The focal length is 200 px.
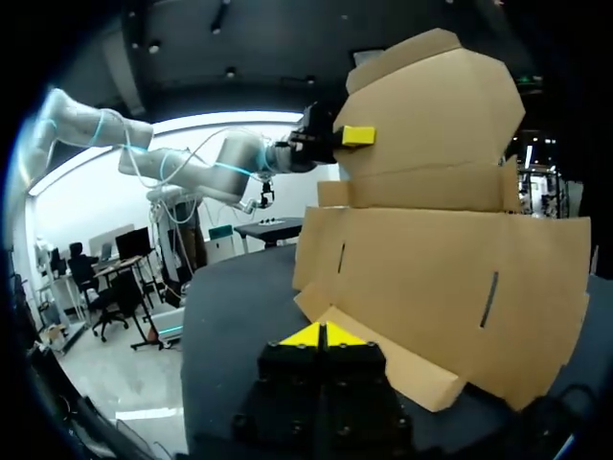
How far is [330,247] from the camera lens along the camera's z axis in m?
0.293

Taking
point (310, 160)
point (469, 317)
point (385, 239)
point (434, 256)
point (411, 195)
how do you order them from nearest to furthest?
point (469, 317) → point (434, 256) → point (411, 195) → point (385, 239) → point (310, 160)

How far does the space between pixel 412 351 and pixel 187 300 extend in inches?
16.80

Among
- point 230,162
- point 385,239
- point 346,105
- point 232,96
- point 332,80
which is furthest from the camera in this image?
point 332,80

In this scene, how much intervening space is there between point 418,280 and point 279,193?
3352 mm

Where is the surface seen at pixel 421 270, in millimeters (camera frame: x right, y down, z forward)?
(94, 23, 169)

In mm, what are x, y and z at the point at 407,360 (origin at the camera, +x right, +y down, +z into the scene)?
(83, 110, 157)

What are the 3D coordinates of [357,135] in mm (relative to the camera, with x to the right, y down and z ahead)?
(46, -138, 220)

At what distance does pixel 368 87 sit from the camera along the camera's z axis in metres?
0.207

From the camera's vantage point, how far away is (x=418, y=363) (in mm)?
148

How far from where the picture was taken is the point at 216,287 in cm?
41.8

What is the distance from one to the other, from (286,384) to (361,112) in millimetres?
297

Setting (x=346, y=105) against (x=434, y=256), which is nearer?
(x=434, y=256)

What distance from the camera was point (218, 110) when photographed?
2.120m

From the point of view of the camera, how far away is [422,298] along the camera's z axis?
16.5 cm

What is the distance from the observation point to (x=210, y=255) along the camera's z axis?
96.83 inches

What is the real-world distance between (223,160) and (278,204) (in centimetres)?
302.8

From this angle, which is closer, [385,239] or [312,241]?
[385,239]

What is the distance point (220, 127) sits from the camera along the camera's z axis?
8.334ft

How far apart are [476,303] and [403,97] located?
0.723ft

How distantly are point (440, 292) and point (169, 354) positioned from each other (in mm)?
1784

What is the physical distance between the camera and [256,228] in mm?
1623
